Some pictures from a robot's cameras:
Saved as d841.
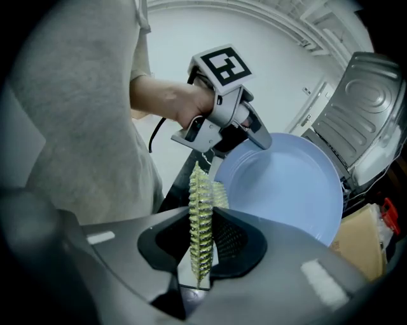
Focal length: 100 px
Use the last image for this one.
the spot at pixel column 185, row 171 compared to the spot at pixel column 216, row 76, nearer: the spot at pixel column 216, row 76
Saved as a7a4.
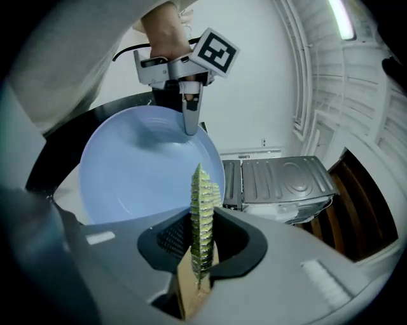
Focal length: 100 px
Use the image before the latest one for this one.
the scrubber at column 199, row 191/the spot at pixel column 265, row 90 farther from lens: the spot at pixel column 265, row 90
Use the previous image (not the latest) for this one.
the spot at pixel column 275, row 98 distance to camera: 59.2 in
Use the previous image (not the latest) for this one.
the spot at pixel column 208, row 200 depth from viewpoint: 3.5 in
